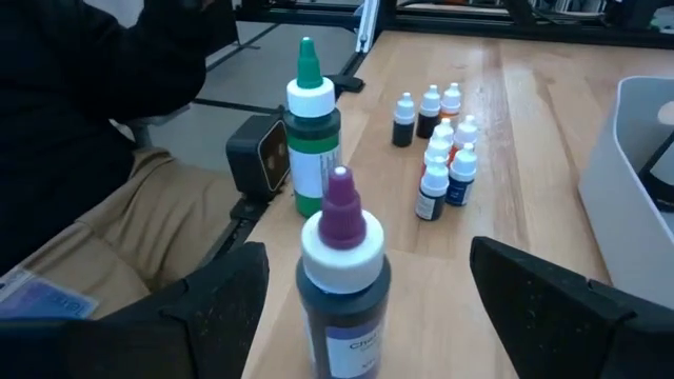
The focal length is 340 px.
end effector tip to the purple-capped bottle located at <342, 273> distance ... 1.2 centimetres
